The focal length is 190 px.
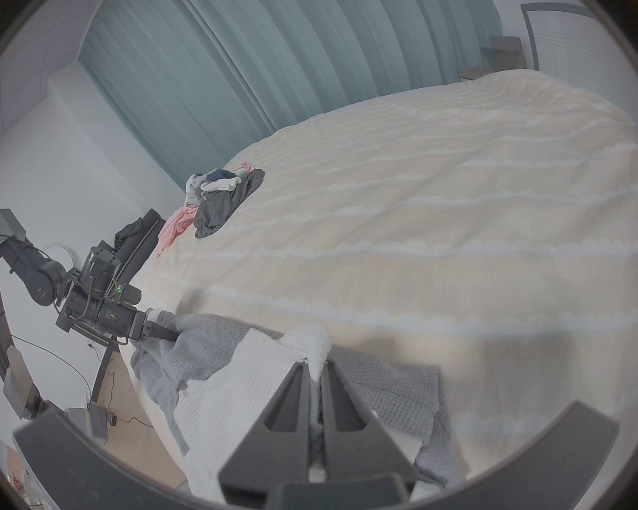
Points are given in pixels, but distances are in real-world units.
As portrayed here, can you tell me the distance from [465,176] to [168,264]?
2.564ft

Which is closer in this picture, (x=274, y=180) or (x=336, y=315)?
(x=336, y=315)

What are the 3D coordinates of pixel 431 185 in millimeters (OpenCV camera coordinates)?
(160, -100, 235)

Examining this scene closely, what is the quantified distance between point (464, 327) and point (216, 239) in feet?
1.652

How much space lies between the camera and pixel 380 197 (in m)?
0.270

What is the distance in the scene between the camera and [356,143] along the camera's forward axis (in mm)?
450

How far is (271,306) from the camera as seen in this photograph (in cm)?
22.7

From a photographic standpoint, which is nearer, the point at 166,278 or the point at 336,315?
the point at 336,315

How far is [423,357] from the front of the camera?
0.129 metres

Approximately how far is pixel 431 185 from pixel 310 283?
0.213m

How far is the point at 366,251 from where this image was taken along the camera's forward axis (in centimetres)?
21.4

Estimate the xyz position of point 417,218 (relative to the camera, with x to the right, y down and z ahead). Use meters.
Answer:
(0.119, -0.045, 0.211)

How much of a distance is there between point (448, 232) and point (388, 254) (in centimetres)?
7.2

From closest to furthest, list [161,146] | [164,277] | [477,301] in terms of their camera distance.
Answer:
[477,301] → [164,277] → [161,146]

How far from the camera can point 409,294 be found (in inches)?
6.52

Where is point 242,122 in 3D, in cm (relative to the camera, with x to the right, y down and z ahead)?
(-62.6, -111.4, 131.0)

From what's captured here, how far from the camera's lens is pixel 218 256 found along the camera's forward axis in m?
0.377

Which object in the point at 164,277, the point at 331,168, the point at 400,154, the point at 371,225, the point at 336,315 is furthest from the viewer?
the point at 164,277

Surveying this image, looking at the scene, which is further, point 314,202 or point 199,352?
point 314,202

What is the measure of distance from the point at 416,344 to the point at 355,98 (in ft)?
4.793

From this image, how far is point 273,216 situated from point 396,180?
23.8 cm

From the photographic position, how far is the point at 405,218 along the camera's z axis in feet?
0.717

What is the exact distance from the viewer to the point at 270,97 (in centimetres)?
112.1
